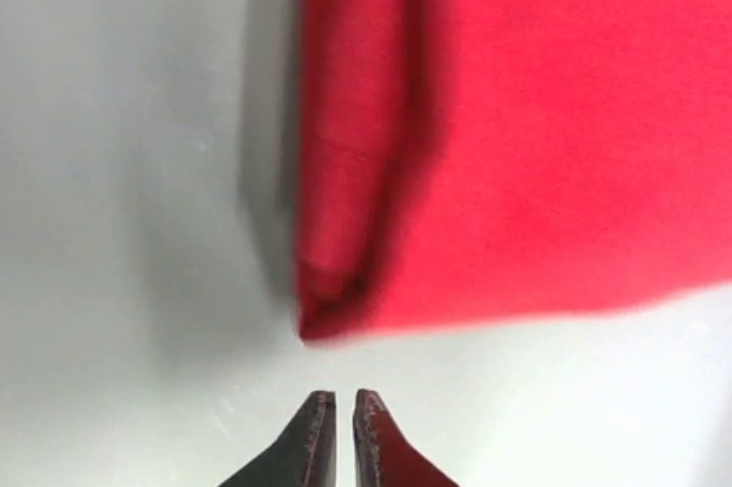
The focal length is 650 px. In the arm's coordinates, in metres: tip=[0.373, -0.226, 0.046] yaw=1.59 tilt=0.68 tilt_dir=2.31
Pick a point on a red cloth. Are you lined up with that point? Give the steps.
Red cloth: pixel (566, 115)
Spot straight below the gripper: (295, 363)
Offset right in the picture ≈ 0.055 m
Offset up in the picture ≈ 0.061 m
Picture right, in the arm's axes = (cos(yaw), sin(yaw)) = (cos(1.59), sin(1.59)) = (-0.019, 1.000)
Picture up, in the arm's axes = (-sin(yaw), cos(yaw)) = (-1.000, -0.019)
Move = offset right * picture right + offset up * picture up = 0.055 * (-0.019, 1.000) + 0.061 * (-1.000, -0.019) = (-0.062, 0.054) m
Target = tip + move = (0.373, -0.226) + (-0.062, 0.054) = (0.311, -0.172) m
Length of the move = sqrt((-0.062)^2 + 0.054^2) = 0.082 m
Lined up (within 0.02 m)? 0.082 >= 0.02, so no
